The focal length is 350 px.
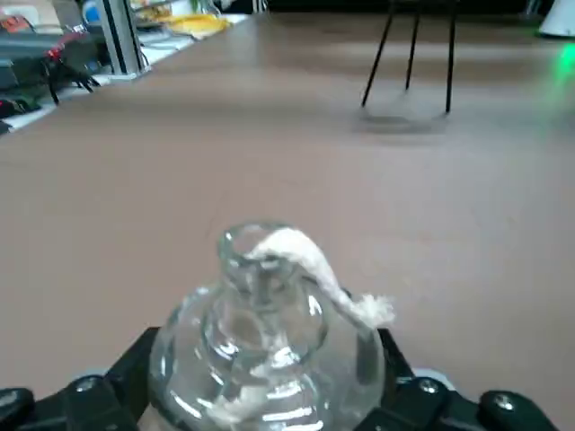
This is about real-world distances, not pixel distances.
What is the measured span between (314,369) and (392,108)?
1.386ft

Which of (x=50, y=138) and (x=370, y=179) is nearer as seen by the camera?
(x=370, y=179)

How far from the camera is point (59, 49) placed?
0.529 m

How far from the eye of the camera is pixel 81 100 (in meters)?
0.506

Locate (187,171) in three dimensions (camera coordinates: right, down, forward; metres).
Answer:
(-0.095, -0.046, 0.324)

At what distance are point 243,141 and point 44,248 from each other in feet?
0.702

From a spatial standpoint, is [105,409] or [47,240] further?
[47,240]

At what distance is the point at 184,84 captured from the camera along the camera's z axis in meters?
0.574

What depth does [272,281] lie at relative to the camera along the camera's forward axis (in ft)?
0.433

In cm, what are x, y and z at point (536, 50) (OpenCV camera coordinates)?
(56.3, -38.7, 78.6)

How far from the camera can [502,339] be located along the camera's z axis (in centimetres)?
17.3

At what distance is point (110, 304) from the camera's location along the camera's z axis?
0.637 feet

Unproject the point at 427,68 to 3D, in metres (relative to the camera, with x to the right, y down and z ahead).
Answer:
(0.262, -0.289, 0.657)

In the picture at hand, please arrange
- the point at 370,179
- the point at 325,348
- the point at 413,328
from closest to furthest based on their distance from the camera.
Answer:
the point at 325,348
the point at 413,328
the point at 370,179

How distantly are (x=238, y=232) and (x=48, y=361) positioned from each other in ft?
0.406

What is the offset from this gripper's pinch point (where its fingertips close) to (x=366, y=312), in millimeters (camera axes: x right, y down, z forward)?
(49, -2, 28)

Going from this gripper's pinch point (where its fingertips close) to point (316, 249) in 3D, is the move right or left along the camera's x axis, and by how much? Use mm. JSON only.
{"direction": "right", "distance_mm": 20}

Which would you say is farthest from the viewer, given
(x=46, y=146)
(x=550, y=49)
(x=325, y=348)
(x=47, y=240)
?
(x=550, y=49)

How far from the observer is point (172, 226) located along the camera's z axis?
0.253m

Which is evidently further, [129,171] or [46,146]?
[46,146]

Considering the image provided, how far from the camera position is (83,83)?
54.2cm

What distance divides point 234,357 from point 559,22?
1.197m

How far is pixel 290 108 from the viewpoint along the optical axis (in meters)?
0.472

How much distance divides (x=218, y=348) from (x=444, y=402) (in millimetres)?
74

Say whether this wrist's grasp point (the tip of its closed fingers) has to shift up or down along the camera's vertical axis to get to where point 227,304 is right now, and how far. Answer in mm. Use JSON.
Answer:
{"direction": "up", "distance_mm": 19}

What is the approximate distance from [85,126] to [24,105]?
0.117m

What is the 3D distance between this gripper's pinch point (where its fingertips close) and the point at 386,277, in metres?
0.088
